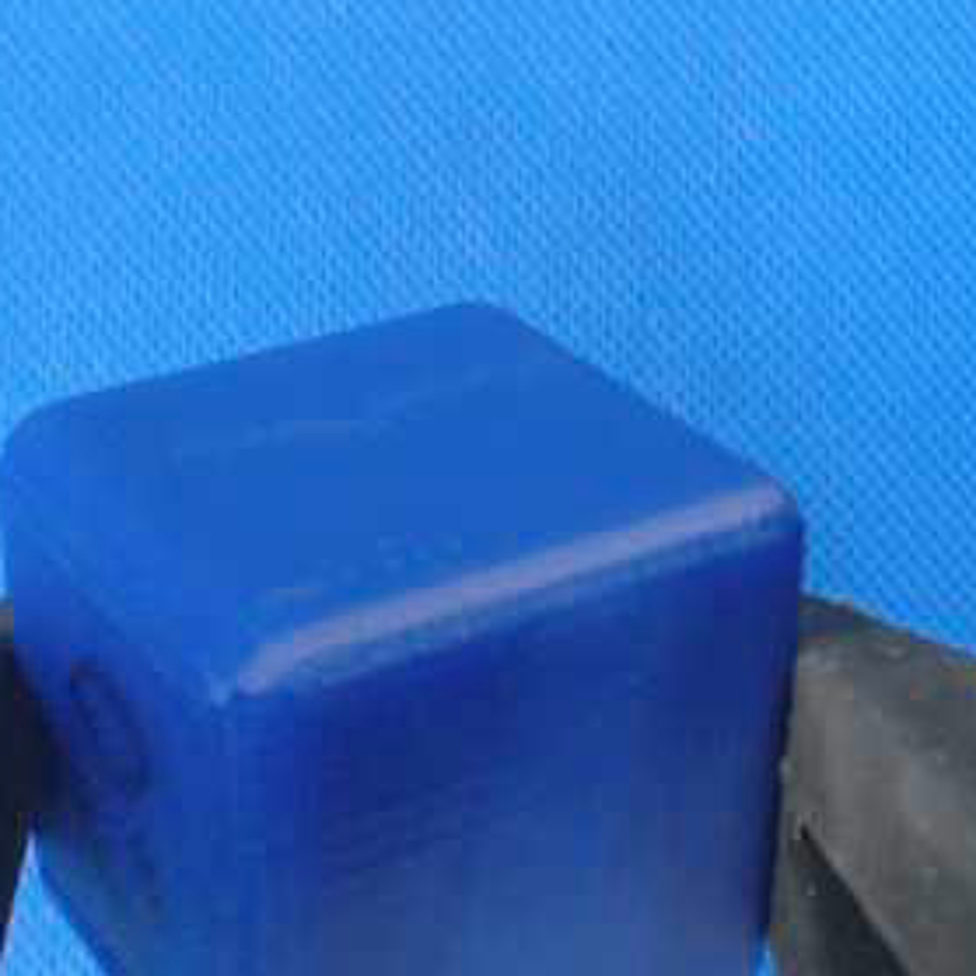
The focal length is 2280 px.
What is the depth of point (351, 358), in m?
0.153
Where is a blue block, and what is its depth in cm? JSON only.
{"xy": [400, 722], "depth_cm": 12.3}
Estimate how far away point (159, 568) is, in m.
0.127
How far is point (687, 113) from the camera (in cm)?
22.0
